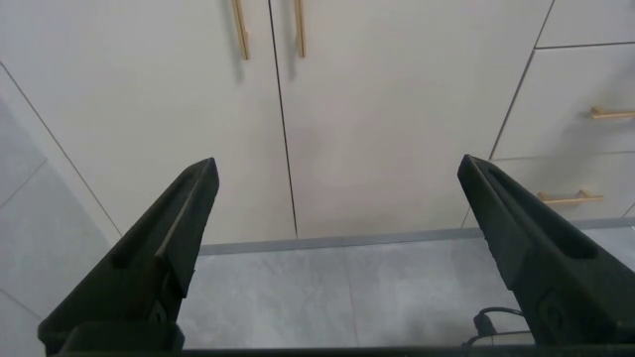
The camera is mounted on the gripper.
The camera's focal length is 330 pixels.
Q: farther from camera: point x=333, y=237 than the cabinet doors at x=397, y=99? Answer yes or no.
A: Yes
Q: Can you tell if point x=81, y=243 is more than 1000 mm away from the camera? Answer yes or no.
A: No
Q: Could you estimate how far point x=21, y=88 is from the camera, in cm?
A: 46.5 cm
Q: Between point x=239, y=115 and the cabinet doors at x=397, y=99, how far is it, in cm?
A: 26.2 cm
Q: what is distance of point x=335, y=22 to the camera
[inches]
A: 17.4 in
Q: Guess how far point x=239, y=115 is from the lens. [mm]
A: 525 mm
